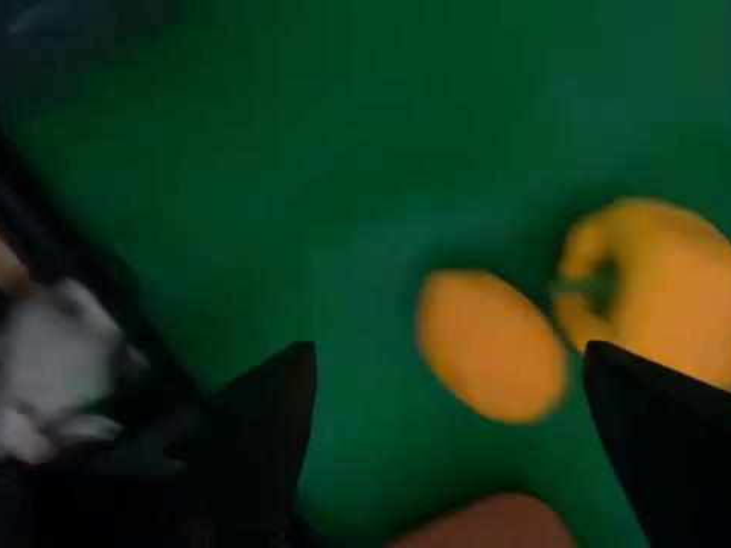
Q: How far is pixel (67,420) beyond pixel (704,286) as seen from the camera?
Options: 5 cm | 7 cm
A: 5 cm
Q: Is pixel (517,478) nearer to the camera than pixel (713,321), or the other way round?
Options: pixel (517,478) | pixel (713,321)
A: pixel (713,321)
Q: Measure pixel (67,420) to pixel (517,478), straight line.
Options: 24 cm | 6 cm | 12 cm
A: 24 cm
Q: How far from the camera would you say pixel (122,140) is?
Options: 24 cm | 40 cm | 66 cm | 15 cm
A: 24 cm
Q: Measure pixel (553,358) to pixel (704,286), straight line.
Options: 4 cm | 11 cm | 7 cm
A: 7 cm
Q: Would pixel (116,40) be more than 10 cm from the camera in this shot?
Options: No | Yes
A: Yes
